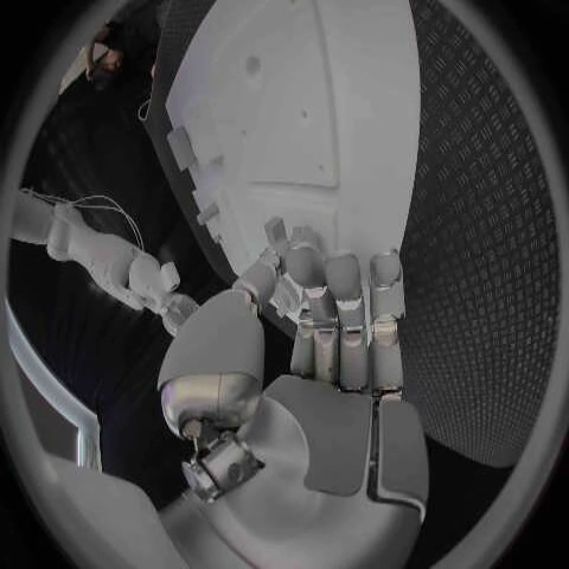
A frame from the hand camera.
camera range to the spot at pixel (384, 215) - 9.5cm
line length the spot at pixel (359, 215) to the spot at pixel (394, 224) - 2.6cm
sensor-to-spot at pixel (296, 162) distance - 10.8cm
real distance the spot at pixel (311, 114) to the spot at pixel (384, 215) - 7.2cm
